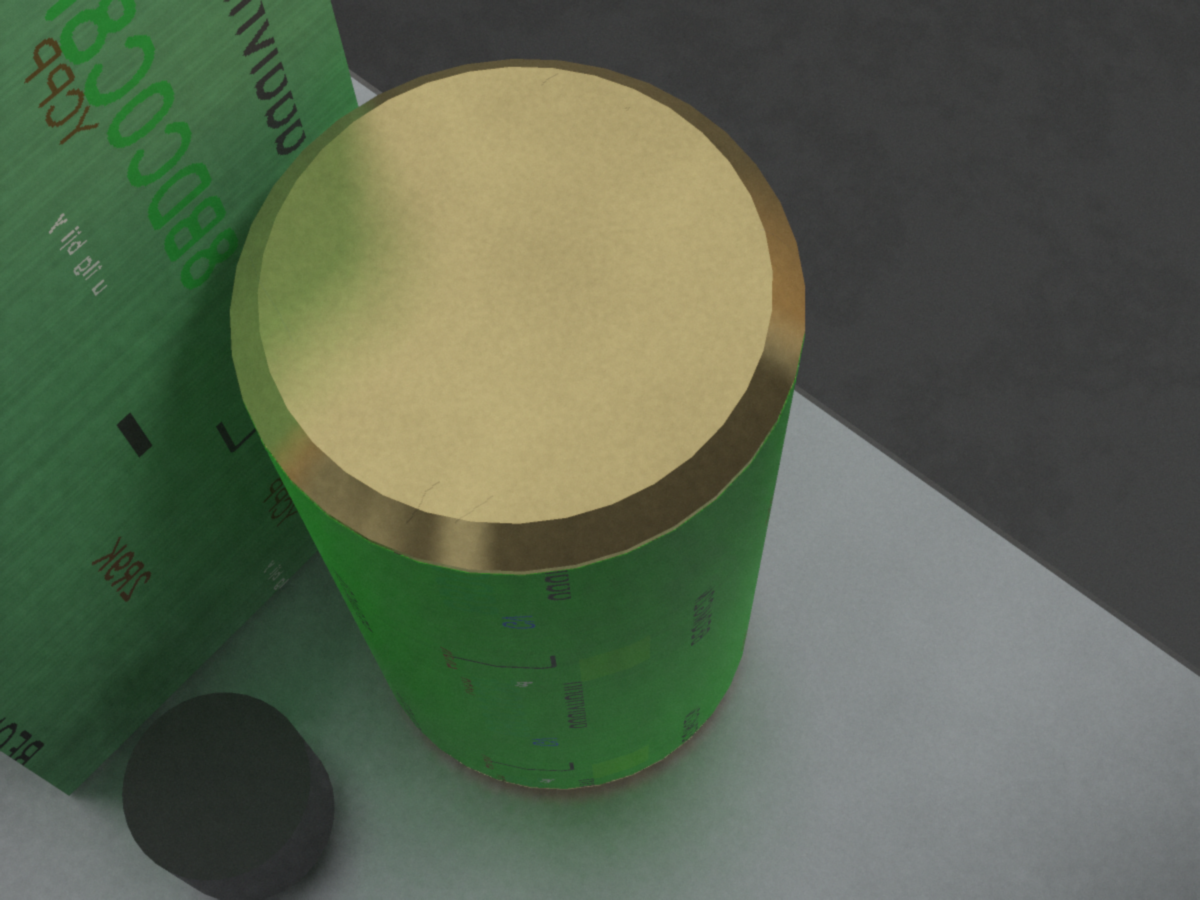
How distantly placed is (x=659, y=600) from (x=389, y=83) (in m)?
0.958

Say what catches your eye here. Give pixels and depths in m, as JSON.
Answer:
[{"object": "cylinder", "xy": [228, 797], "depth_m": 0.271}]

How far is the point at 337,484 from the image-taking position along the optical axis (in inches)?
7.30

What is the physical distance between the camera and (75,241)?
194mm

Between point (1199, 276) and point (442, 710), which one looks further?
point (1199, 276)

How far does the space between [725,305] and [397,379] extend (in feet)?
0.122

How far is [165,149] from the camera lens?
197 mm

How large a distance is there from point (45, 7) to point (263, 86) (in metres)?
0.040

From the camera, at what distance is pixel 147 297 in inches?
8.40

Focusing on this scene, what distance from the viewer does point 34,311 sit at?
7.75 inches

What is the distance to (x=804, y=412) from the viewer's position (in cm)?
31.9

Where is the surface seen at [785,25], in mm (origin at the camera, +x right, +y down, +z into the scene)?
(122, -279, 1129)

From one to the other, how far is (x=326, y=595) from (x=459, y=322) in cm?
12.8

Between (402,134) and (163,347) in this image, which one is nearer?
(402,134)

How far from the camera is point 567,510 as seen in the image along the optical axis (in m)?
0.182

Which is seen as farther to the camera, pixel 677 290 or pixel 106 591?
pixel 106 591

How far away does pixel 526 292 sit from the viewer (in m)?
0.193

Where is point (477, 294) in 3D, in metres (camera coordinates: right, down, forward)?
(-0.014, -0.017, 0.193)
